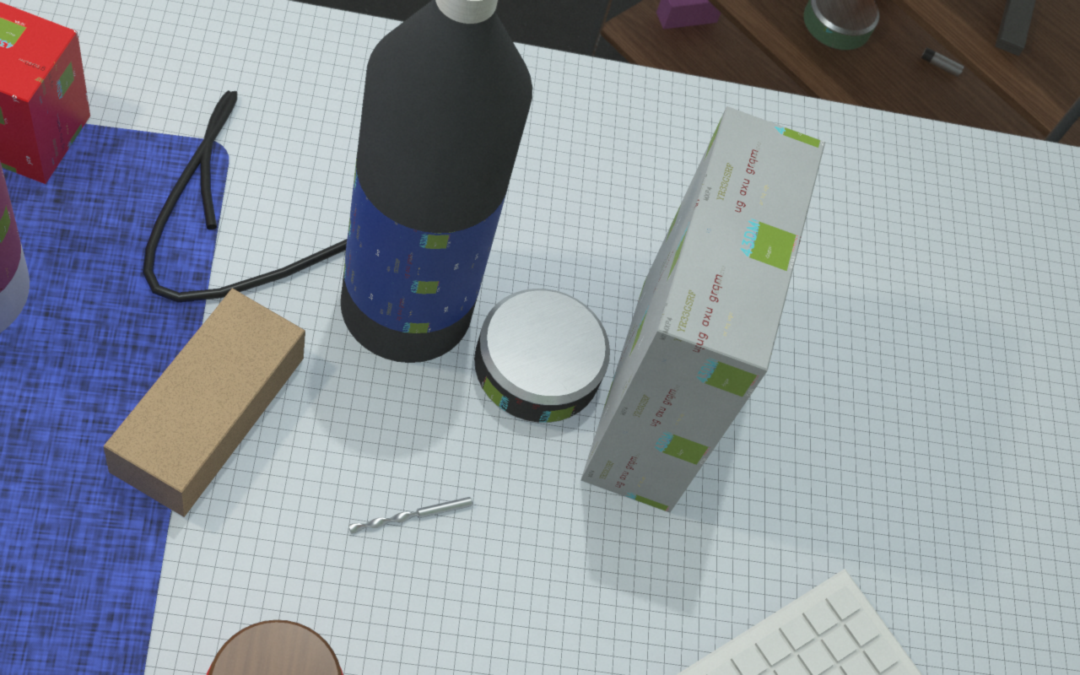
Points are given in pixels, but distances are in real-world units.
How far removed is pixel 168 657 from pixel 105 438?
14.2 centimetres

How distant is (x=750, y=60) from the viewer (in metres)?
1.92

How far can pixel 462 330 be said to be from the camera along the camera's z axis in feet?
3.01

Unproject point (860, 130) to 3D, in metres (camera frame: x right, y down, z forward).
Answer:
(0.246, -0.159, 1.085)

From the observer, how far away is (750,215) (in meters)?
0.78

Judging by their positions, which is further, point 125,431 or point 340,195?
point 340,195

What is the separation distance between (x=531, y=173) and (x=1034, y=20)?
75.4 cm

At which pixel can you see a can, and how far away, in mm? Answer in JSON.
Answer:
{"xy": [541, 355], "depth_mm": 897}

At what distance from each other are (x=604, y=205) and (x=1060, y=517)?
0.38 meters

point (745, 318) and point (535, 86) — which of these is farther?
point (535, 86)

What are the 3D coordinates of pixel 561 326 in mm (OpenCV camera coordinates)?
(14, -7, 911)

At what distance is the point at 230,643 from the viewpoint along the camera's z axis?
2.212 ft

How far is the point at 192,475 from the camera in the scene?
2.660 ft

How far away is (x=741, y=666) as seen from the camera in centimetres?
84.0

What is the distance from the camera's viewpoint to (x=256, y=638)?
2.223 ft

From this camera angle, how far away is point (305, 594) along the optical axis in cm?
83.1

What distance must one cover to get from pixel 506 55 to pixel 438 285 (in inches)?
6.84

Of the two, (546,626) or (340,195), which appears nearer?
(546,626)
